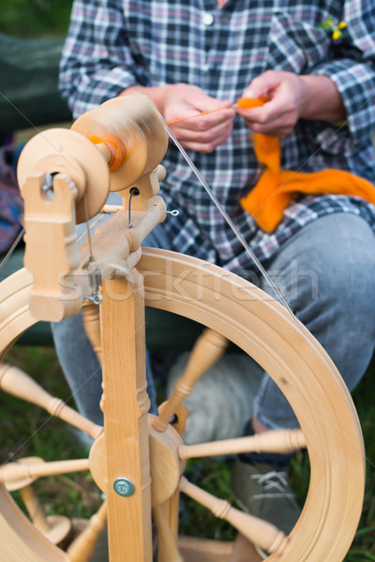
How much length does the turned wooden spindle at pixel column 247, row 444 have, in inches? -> around 6.0 in
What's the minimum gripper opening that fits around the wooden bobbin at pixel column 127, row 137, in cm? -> Looks like 8.6 cm.
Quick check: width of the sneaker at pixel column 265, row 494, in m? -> Probably around 0.089 m.
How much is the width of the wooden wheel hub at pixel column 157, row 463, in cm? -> It's about 11.3 cm across.
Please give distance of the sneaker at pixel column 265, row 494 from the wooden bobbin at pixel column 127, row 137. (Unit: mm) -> It comes to 702 mm.
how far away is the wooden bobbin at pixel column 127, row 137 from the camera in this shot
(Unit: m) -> 0.943 m.
